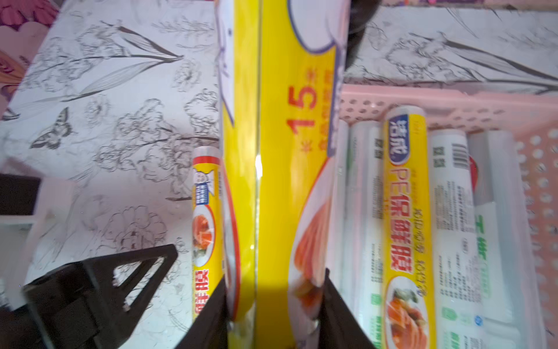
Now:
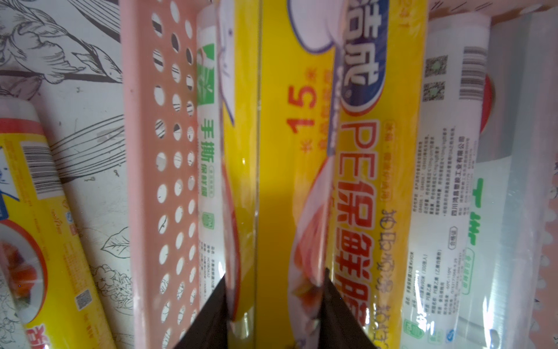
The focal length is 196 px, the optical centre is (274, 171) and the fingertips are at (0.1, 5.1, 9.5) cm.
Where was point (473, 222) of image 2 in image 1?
[481, 243]
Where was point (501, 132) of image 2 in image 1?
[485, 190]
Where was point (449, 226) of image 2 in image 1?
[461, 237]
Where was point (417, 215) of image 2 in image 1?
[440, 230]
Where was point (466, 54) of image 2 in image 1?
[453, 146]
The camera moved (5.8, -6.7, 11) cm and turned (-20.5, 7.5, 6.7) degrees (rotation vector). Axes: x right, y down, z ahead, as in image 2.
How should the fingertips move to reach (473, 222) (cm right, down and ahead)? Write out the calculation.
Same point in image 1: (481, 243)
Lens distortion: small
Corrected for the turn = (481, 243) rotated by (20.5, -7.5, -6.7) degrees = (429, 147)
Disparity in y = 147 - 222 = -75 px
Pixels from centre = 147 - 171 = -24 px
Depth = (focal length * move down - pixels from centre * move ahead) / disparity = (196 * (-6.7) - (-24) * 11) / (-75) = (-1313.2 - (-264)) / (-75) = -1049.2 / (-75) = 14.0 cm
Right of the camera ~ 14.3 cm
Down from the camera ~ 3.4 cm
Offset = (right, down, depth) - fingertips = (14.3, 3.4, 14.0) - (0.1, 5.1, 9.5) = (14.2, -1.7, 4.5) cm
Would the fingertips close on that exact spot? no
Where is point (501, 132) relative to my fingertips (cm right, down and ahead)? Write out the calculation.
Same point in image 1: (485, 190)
Lens distortion: small
Corrected for the turn = (485, 190) rotated by (20.5, -7.5, -6.7) degrees = (441, 99)
Disparity in x = 441 - 501 = -60 px
Pixels from centre = 441 - 274 = 167 px
Depth = (focal length * move right - pixels from centre * move ahead) / disparity = (196 * 5.8 - 167 * 11) / (-60) = (1136.8 - 1837) / (-60) = -700.2 / (-60) = 11.7 cm
Right of the camera = (x - centre x) * depth / focal length = (501 - 274) * 11.7 / 196 = 13.6 cm
Down from the camera = (y - centre y) * depth / focal length = (132 - 171) * 11.7 / 196 = -2.3 cm
Offset = (right, down, depth) - fingertips = (13.6, -2.3, 11.7) - (0.1, 5.1, 9.5) = (13.5, -7.4, 2.2) cm
Would the fingertips close on that exact spot? no
